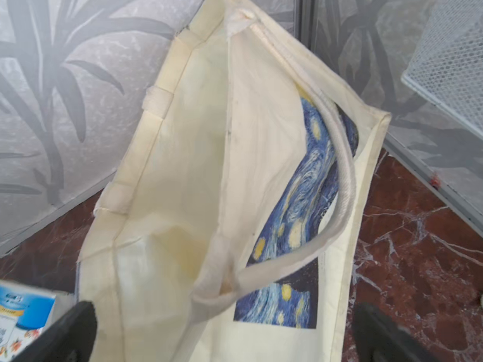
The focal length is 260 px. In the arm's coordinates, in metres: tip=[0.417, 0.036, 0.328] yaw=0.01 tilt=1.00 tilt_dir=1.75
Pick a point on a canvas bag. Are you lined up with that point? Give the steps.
Canvas bag: at (226, 331)
Where the gripper would land if lowered vertically: (268, 319)
Error right in the picture: about -0.024 m
Error up in the picture: about -0.008 m
Picture right, in the arm's axes = (cos(yaw), sin(yaw)) = (cos(0.01), sin(0.01)) = (1.000, 0.010)
Picture up, in the arm's axes = (-sin(yaw), cos(yaw)) = (-0.010, 1.000)
Move = error right * picture right + error up * picture up = -0.024 * (1.000, 0.010) + (-0.008) * (-0.010, 1.000) = (-0.024, -0.008) m
Target = tip + move = (0.417, 0.036) + (-0.024, -0.008) = (0.393, 0.028) m
Length of the move = sqrt((-0.024)^2 + (-0.008)^2) = 0.025 m
Lined up (within 0.02 m)? 0.025 >= 0.02, so no
